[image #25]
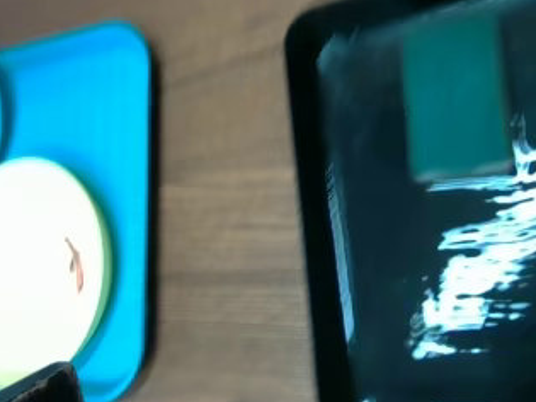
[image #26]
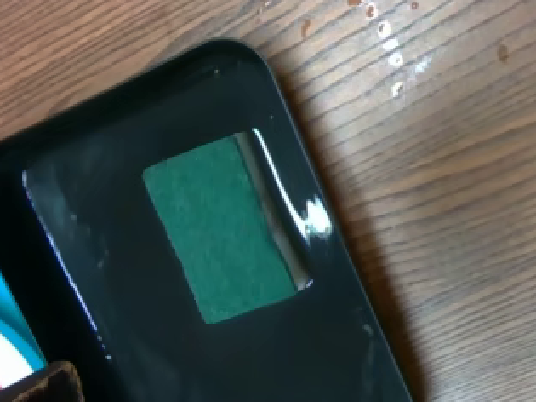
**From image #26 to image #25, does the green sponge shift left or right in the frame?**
right

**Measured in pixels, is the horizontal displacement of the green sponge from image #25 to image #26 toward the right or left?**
left

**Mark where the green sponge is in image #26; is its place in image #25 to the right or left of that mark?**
right

